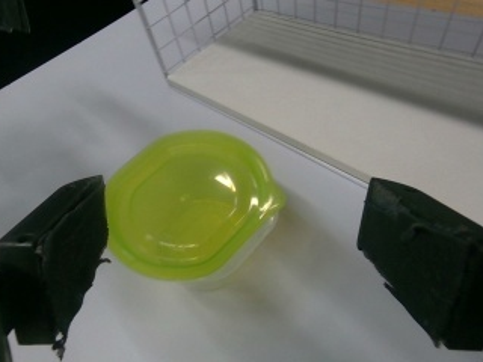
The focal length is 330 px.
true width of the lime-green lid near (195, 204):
101 millimeters
